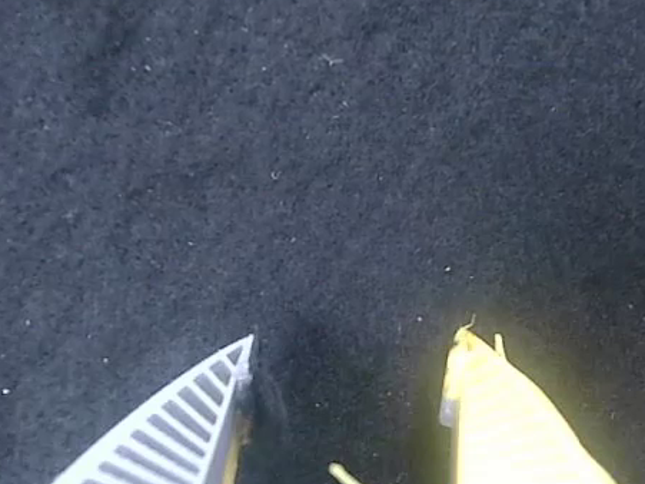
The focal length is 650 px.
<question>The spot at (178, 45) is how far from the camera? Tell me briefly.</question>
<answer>Around 13.5 cm.</answer>
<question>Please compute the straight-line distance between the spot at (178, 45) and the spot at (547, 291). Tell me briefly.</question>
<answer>Roughly 9.1 cm in a straight line.</answer>
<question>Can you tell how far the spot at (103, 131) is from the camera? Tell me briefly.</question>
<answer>13.2 cm or so.</answer>
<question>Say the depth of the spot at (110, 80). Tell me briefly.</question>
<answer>Maybe 13.3 cm.</answer>
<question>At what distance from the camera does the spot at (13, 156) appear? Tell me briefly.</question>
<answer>Roughly 13.0 cm.</answer>
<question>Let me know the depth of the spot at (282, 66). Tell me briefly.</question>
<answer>Around 13.7 cm.</answer>
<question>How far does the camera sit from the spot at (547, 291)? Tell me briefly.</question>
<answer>Close to 13.5 cm.</answer>
